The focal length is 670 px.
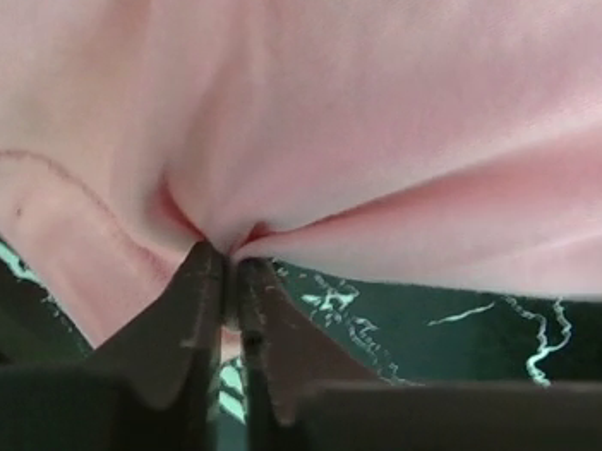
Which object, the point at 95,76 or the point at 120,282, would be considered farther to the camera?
the point at 120,282

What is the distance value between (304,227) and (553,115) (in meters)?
0.06

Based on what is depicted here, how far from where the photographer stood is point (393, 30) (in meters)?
0.11

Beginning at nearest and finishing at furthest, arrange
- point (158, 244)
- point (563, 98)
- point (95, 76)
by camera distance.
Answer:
point (563, 98), point (95, 76), point (158, 244)

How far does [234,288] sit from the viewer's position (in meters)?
0.14

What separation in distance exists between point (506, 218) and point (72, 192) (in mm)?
99

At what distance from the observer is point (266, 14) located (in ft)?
0.39

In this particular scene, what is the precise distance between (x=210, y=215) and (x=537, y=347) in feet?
0.25

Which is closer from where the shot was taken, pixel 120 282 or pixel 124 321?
pixel 124 321

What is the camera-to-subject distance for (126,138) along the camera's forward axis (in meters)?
0.14

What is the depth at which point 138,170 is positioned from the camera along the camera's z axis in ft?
0.48

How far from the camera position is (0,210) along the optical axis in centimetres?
16.4

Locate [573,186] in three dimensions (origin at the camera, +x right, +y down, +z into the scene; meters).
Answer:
(0.048, -0.007, 0.122)

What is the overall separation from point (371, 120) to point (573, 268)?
0.159 feet

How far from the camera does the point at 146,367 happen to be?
0.265 feet

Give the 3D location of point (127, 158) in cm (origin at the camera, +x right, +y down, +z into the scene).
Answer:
(-3.9, -1.5, 14.7)

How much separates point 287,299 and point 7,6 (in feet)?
0.27

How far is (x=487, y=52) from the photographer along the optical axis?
109 millimetres

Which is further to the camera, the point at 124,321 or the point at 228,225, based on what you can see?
the point at 228,225

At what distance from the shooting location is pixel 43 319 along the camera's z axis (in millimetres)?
199

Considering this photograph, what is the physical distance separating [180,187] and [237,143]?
20mm

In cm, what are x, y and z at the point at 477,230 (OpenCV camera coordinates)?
(3.3, 0.1, 13.2)

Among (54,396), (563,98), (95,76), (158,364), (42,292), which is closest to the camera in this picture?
(54,396)
